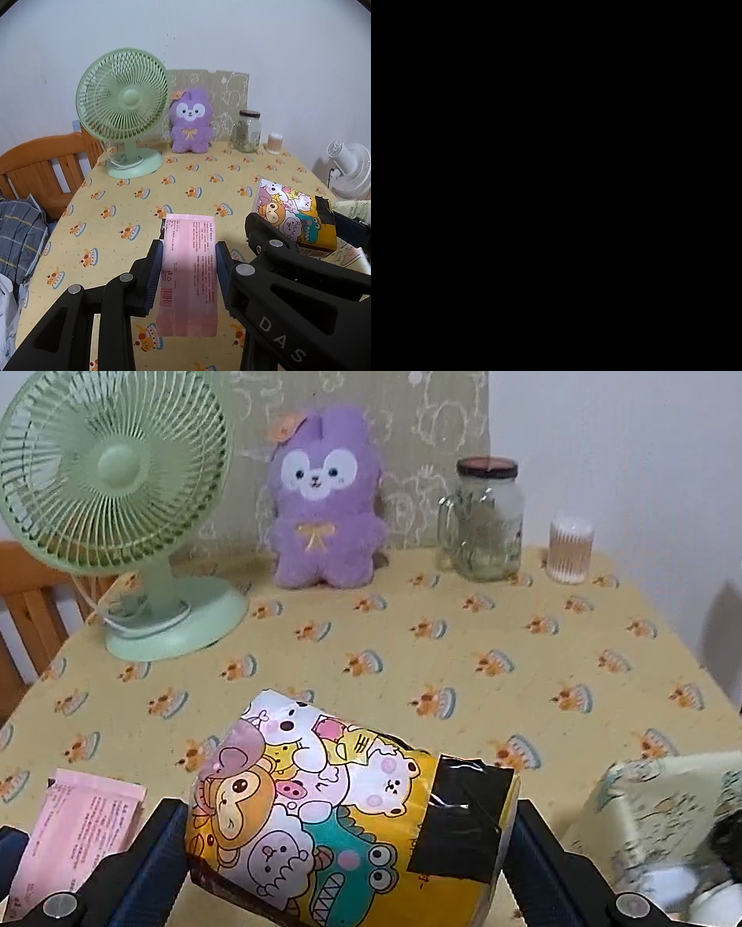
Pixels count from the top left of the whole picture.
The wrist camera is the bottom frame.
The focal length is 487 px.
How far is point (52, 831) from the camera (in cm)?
12.8
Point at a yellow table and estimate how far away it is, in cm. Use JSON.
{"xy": [507, 645], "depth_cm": 44.6}
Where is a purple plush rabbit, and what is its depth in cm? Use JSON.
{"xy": [321, 510], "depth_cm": 52.8}
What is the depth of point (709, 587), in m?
0.654
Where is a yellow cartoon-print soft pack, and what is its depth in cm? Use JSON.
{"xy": [349, 834], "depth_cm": 10.0}
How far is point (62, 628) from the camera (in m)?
0.733
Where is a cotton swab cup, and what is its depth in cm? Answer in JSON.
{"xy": [571, 551], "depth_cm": 52.5}
